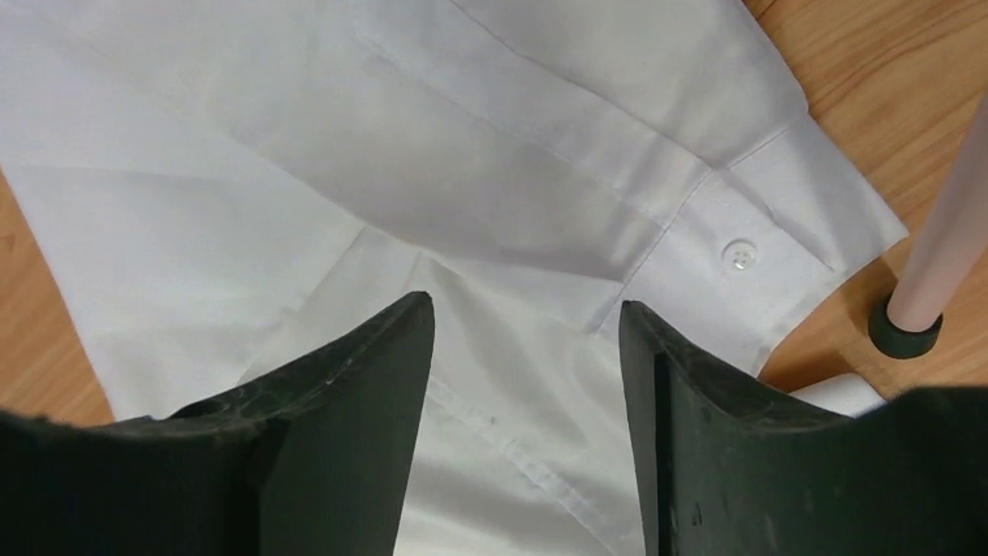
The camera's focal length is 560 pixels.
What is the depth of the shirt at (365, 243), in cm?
21.6
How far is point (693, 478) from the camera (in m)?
0.074
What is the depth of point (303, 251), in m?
0.215
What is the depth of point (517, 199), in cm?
20.1
